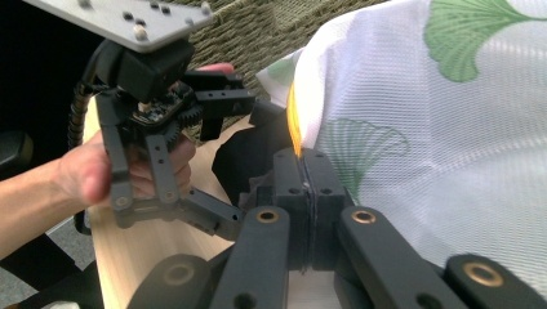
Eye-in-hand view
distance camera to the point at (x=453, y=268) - 2 inches
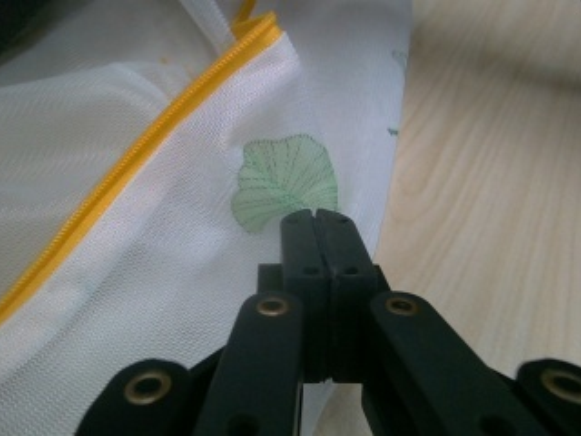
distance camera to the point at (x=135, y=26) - 7 inches
